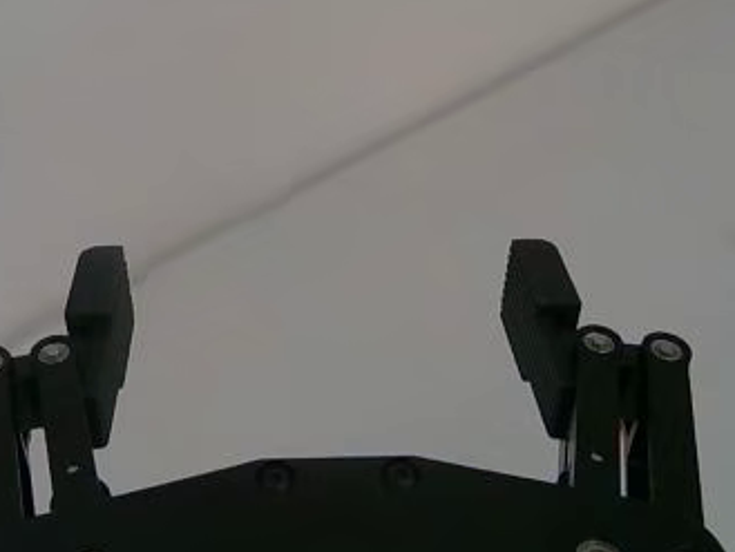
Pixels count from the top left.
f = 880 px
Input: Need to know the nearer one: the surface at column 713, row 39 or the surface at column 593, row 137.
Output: Should be the surface at column 593, row 137.
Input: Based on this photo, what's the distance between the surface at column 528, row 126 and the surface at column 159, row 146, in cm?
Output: roughly 21.9 cm
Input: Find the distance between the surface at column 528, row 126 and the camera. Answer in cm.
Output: About 51.7 cm from the camera.
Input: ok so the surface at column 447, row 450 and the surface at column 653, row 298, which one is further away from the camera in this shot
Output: I think the surface at column 653, row 298.
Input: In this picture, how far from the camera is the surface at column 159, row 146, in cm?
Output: It's about 42.0 cm away.
